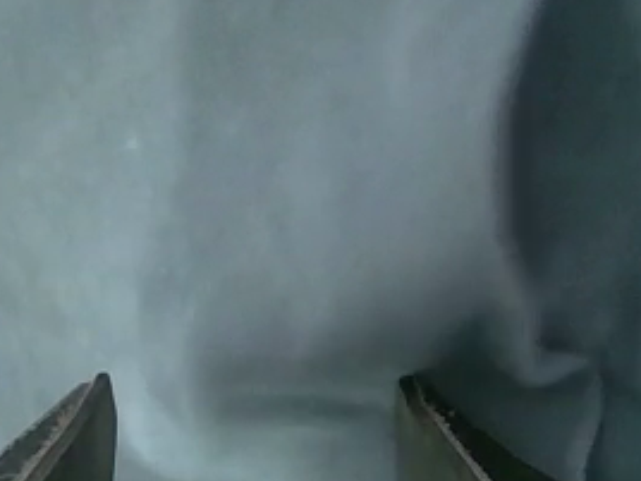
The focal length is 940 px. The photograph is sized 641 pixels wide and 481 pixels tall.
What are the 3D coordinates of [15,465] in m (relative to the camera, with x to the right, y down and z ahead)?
(-0.035, 0.026, 0.105)

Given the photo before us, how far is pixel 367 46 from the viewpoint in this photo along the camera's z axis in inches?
5.42

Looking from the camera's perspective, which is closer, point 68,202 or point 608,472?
point 608,472

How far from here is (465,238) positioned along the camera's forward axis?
134 mm

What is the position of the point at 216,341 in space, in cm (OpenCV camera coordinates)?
(-1.7, 1.6, 15.2)

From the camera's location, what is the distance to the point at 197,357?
0.154 m

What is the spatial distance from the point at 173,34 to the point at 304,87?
0.023 meters

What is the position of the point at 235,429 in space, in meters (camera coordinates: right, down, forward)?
(-0.014, 0.032, 0.157)

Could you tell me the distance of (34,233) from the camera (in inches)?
6.59

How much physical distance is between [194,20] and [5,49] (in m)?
0.036

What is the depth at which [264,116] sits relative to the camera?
5.73 inches

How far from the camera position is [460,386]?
0.466ft

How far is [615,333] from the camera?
0.137 m

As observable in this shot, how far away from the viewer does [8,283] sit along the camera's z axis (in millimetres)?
172

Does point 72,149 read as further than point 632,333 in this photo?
Yes

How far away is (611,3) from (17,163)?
102mm

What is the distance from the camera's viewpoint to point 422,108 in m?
0.134

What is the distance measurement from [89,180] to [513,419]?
8.1 cm

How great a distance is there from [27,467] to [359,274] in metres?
0.058

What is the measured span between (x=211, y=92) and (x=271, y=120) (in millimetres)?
11
